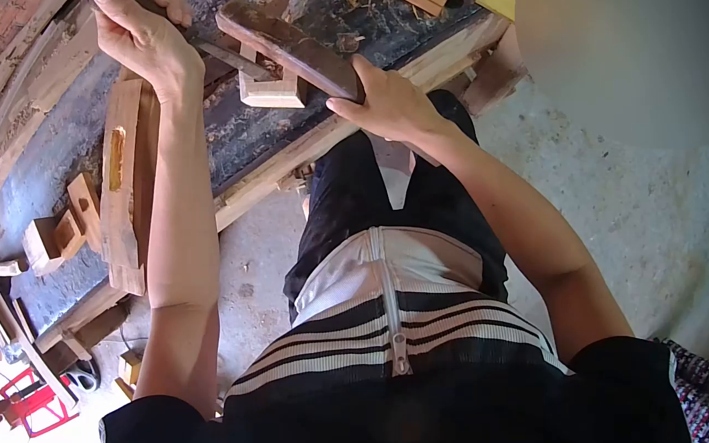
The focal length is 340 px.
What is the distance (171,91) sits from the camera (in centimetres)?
22.5

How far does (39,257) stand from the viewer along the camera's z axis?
1.505 feet

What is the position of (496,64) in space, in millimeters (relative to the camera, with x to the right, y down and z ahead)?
(373, -382, 740)

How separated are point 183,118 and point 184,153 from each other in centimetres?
3.2

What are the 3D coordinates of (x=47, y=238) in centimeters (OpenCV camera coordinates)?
(-59.5, 5.1, 46.1)

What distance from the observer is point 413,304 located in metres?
0.240

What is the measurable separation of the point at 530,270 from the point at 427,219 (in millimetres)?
214

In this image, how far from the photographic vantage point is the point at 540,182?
1.117 metres

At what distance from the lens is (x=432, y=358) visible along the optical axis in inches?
7.75

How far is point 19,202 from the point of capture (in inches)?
20.24

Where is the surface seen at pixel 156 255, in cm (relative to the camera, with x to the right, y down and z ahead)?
(-18.4, 3.6, 27.8)

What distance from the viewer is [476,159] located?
322mm

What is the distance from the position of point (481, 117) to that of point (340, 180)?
2.307 feet

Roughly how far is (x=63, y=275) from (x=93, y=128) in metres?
0.337

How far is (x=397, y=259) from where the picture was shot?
1.277ft

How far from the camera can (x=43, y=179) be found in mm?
503

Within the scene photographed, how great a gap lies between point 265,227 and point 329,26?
83.2 centimetres
